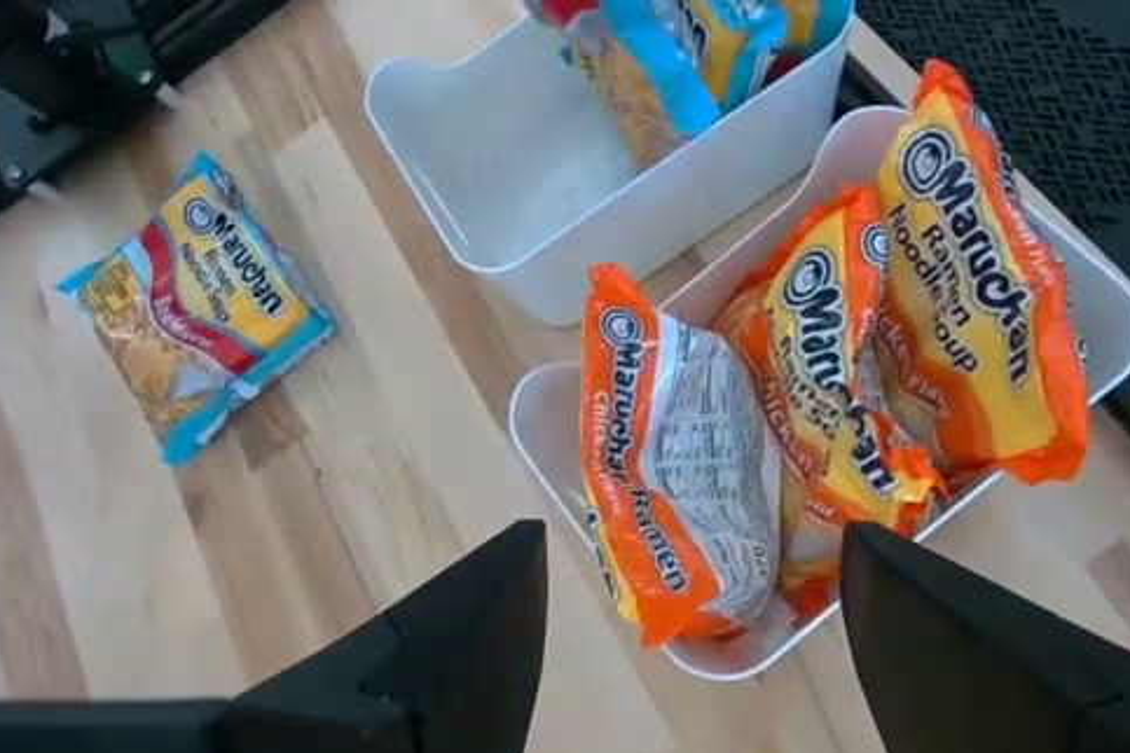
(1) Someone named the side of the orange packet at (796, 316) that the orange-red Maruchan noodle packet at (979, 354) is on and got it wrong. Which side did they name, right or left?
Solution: Left
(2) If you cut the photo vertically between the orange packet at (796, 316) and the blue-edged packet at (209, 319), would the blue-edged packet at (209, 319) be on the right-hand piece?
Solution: No
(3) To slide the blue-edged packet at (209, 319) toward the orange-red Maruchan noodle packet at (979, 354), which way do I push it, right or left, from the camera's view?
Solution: Right
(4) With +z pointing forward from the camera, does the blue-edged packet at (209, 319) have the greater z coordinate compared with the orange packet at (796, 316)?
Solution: Yes
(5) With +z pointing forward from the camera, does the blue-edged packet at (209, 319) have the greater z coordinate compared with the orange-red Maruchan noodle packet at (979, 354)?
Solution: Yes
